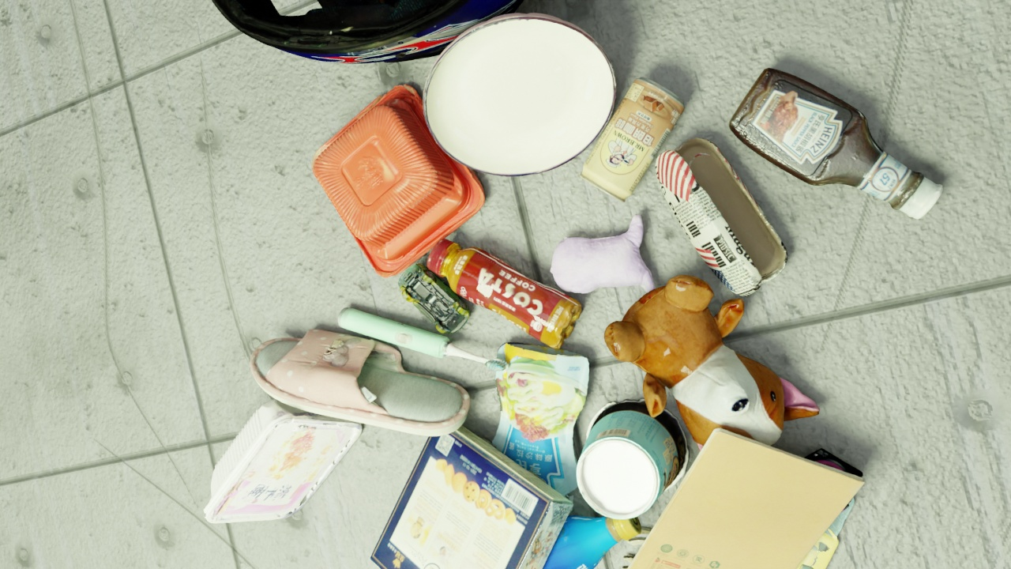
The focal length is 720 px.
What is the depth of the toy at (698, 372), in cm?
70.5
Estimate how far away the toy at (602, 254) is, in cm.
76.7
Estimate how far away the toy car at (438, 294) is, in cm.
83.0
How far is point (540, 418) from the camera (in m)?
0.785
